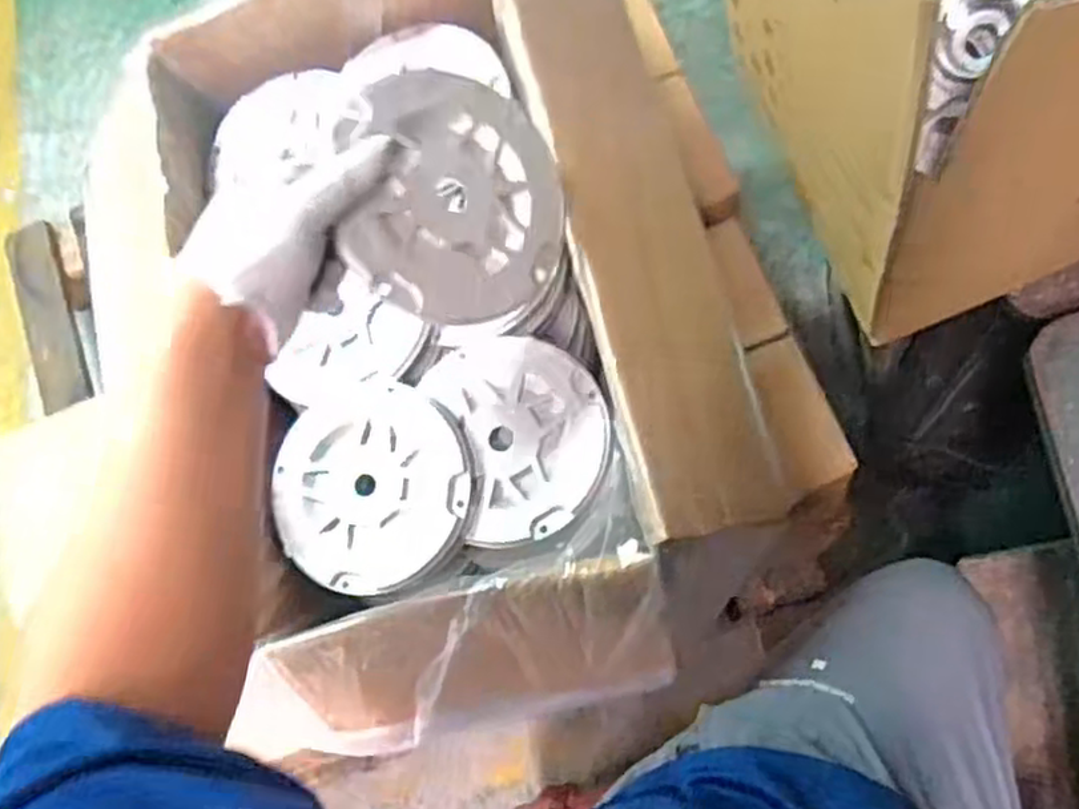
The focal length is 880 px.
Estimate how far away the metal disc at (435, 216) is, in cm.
49.4
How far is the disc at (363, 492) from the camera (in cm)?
58.7
